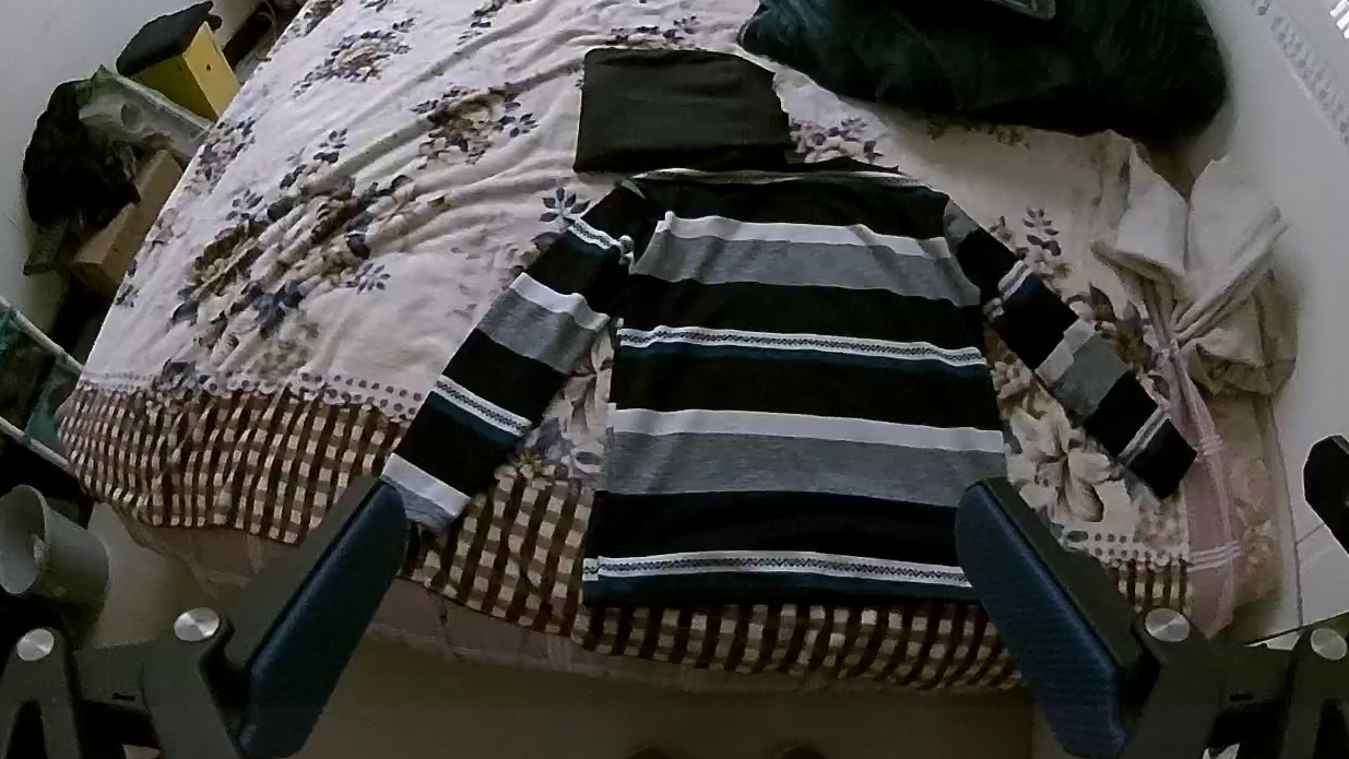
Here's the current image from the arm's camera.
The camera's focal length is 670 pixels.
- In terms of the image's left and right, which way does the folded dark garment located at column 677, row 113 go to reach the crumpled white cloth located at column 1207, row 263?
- Right
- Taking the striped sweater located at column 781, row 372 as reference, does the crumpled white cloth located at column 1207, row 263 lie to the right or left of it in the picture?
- Right
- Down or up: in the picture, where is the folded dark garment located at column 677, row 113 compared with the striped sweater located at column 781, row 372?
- Up
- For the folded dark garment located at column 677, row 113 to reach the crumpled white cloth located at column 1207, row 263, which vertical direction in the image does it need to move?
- Down
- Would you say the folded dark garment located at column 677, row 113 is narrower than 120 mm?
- No
